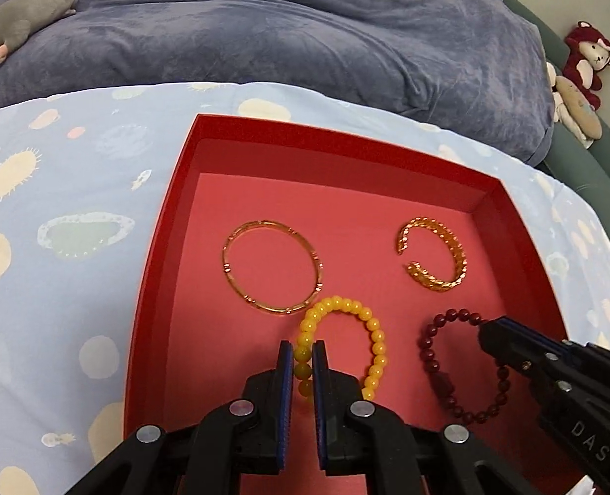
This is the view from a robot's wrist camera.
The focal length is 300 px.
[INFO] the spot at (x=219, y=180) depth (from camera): 20 cm.
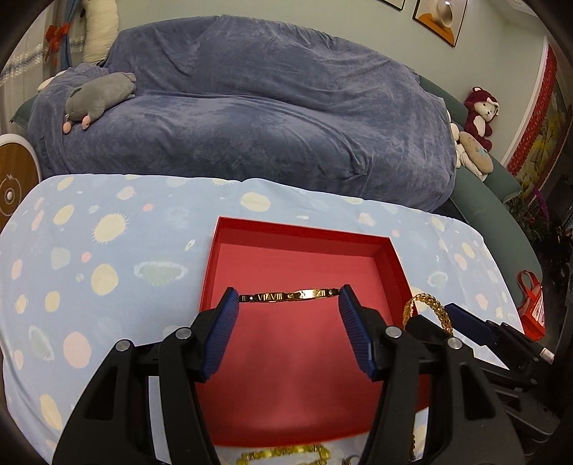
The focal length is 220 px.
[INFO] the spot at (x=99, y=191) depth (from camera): 30 cm.
